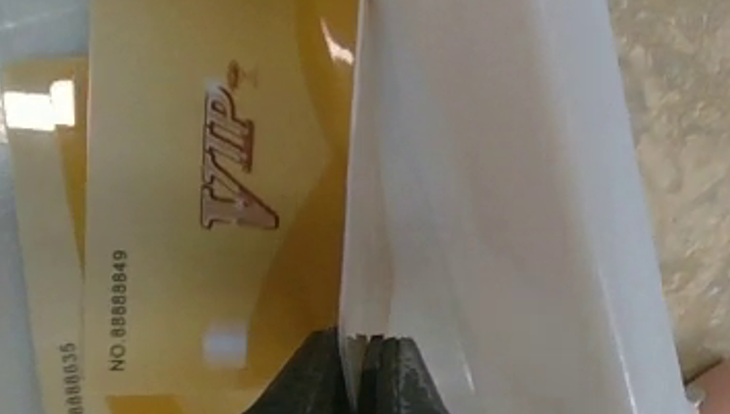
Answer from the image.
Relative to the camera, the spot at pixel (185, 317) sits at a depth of 183 millimetres.
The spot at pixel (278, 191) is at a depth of 181 millimetres.
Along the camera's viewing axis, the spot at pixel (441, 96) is 161 millimetres out.
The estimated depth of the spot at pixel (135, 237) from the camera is 178 millimetres.
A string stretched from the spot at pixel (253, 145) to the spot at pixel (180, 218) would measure 20 millimetres.
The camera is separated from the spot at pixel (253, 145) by 179 millimetres.
